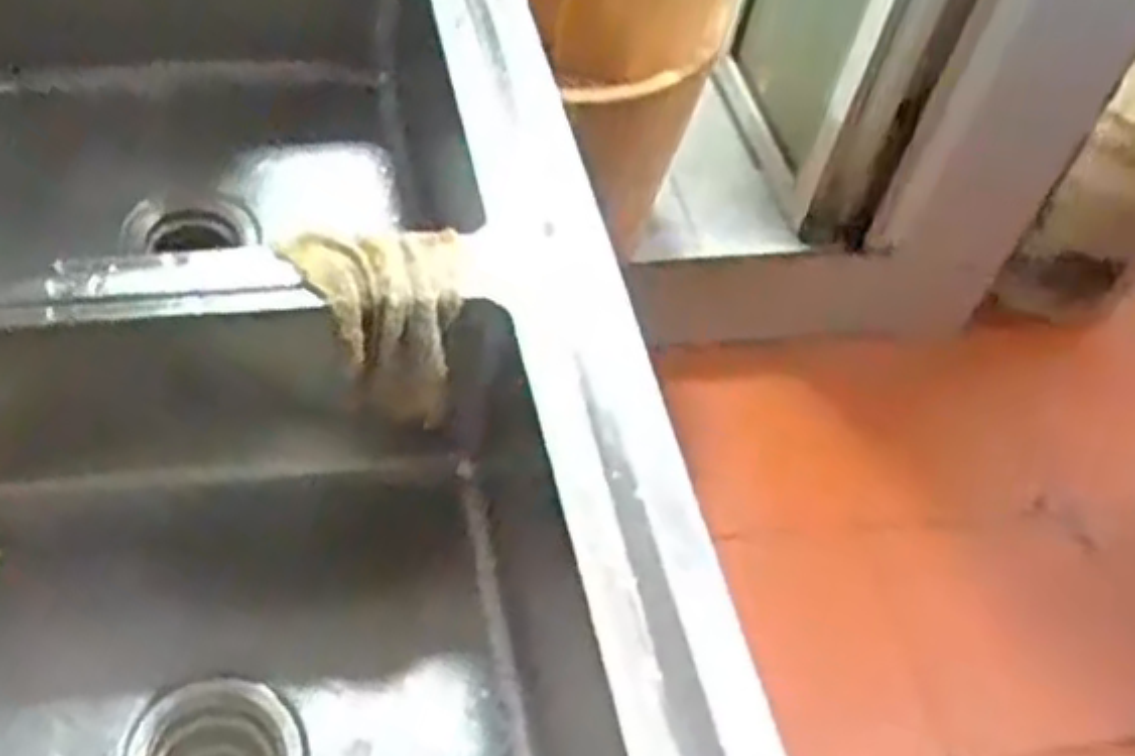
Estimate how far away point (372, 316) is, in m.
0.755
